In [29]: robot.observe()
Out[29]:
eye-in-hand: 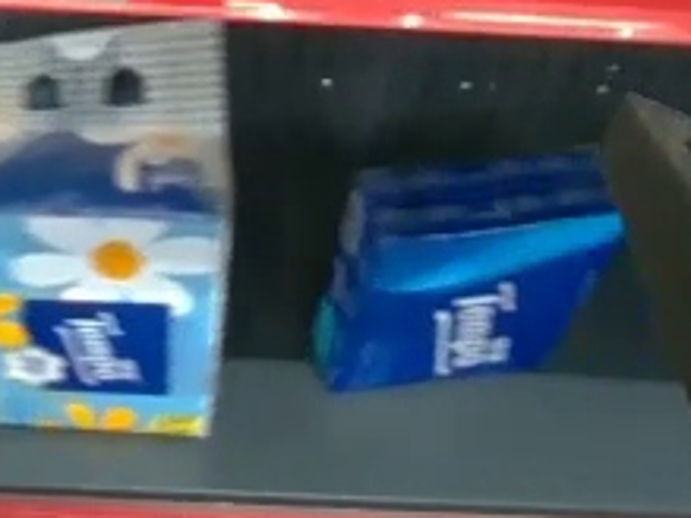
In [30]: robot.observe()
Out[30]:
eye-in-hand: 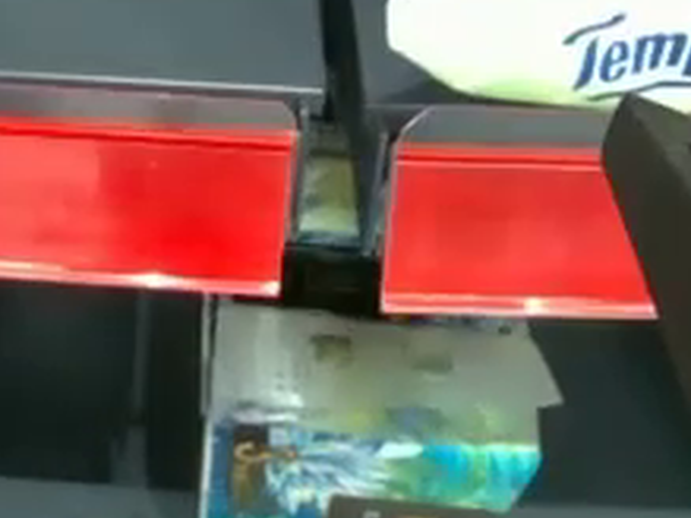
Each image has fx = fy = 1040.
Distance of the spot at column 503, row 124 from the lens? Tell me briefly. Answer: Its depth is about 9.7 inches.
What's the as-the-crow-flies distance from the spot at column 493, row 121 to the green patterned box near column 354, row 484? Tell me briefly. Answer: They're about 10.9 inches apart.
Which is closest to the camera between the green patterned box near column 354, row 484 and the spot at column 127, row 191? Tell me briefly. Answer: The spot at column 127, row 191, it seems.
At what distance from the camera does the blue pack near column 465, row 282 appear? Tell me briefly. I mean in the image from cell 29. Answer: It's about 24.6 inches away.
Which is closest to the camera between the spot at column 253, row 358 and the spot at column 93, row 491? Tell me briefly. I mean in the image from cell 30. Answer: The nearer one is the spot at column 253, row 358.
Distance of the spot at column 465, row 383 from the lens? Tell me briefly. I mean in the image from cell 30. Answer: Roughly 18.3 inches.
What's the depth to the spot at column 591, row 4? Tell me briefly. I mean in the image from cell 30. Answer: It's about 8.6 inches away.
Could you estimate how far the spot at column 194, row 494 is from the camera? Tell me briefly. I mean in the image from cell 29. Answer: I'd say 25.0 inches.
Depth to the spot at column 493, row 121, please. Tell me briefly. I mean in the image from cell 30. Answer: That's 9.7 inches.
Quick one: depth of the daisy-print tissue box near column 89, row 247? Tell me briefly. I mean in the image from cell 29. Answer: Close to 19.8 inches.
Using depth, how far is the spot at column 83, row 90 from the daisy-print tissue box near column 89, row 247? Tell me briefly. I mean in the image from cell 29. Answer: It's about 3.1 inches.
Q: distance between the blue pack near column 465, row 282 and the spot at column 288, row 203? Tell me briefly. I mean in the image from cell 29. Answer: Roughly 8.2 inches in a straight line.
